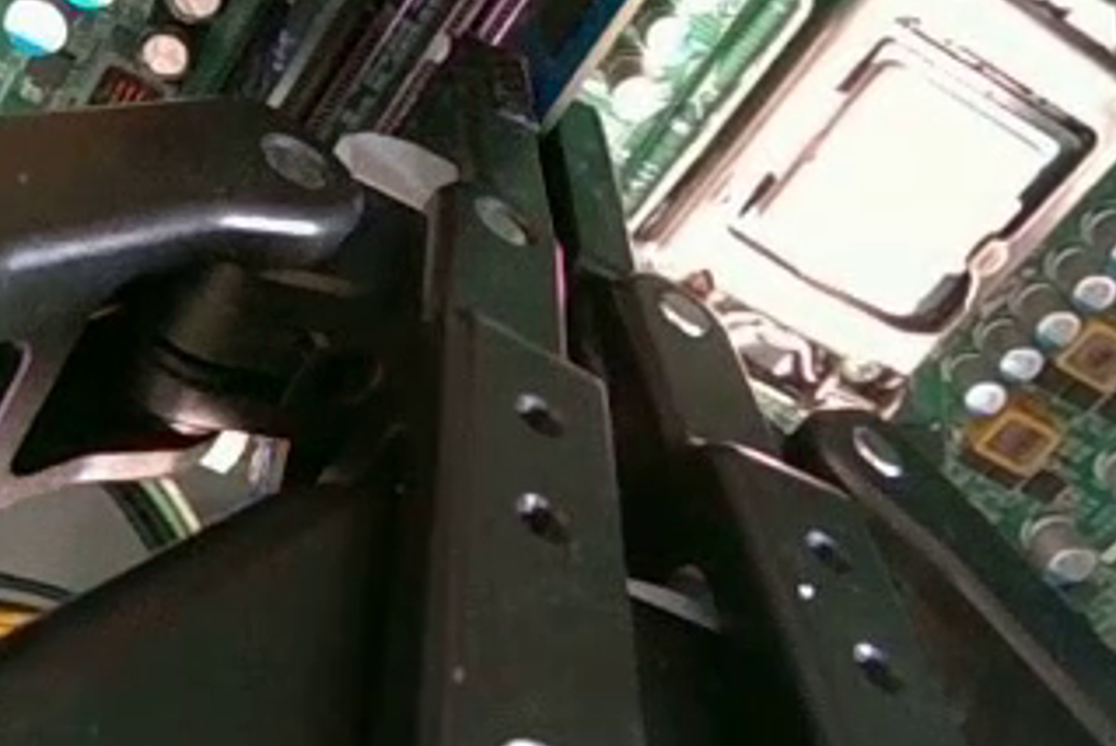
narrower than 7 cm, the processor socket? Answer yes or no.
Yes.
